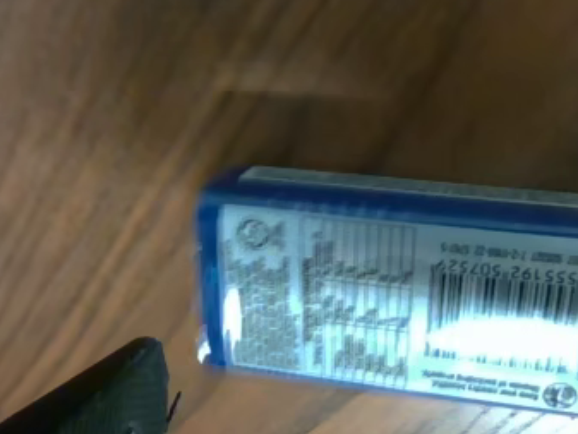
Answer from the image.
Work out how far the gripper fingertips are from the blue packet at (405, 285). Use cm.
1.7 centimetres from the fingertips.
